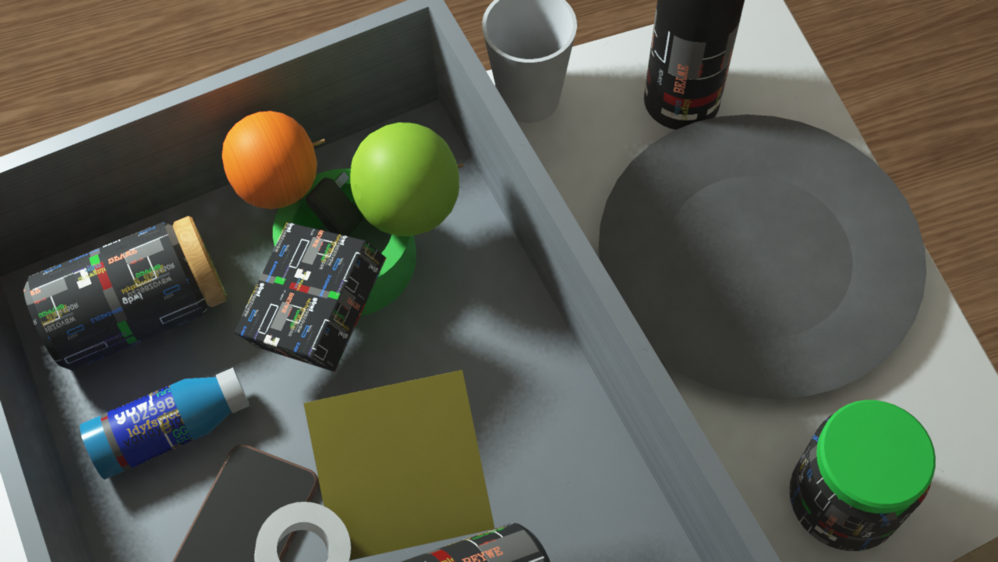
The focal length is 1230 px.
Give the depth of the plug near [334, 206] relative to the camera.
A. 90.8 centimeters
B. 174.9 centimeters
A.
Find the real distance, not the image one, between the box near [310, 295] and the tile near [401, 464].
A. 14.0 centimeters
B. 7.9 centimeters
A.
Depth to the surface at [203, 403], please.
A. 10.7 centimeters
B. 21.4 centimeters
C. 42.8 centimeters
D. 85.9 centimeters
D.
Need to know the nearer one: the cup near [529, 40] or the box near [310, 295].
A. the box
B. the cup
A.
